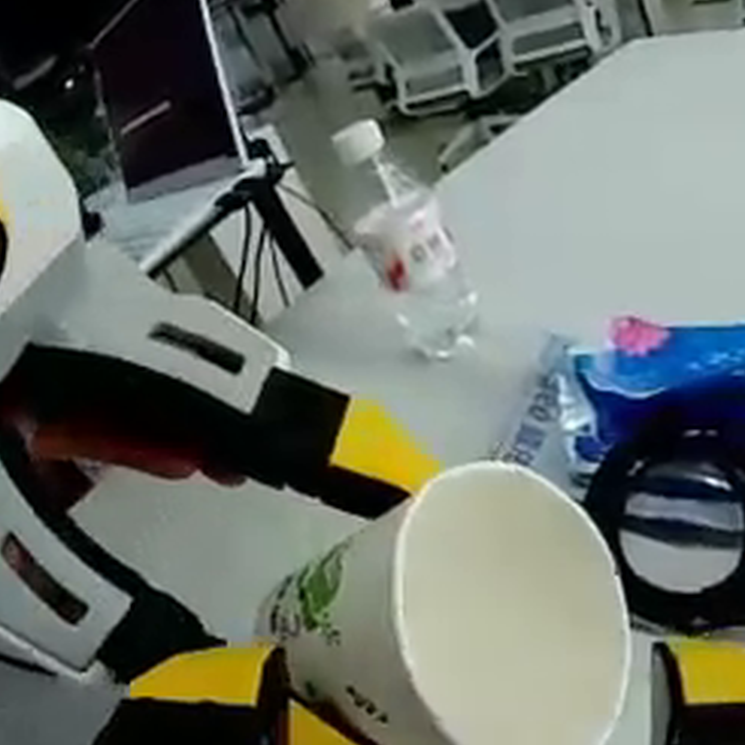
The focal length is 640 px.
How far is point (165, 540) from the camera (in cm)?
42.1
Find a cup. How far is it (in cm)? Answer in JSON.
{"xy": [464, 625], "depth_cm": 11.1}
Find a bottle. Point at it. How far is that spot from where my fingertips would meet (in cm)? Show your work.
Where the fingertips would meet: pixel (503, 619), depth: about 12.8 cm
Bottle: pixel (404, 243), depth: about 41.2 cm
Forward = object depth - fingertip depth = 41.2 - 12.8 = 28.4 cm
Right of the fingertips: about -4.1 cm
Down from the fingertips: about -13.0 cm
Straight-line distance = sqrt(forward^2 + right^2 + down^2) = sqrt(28.4^2 + (-4.1)^2 + (-13.0)^2) = 31.5 cm
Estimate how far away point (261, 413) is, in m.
0.152
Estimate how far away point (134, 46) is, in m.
0.623
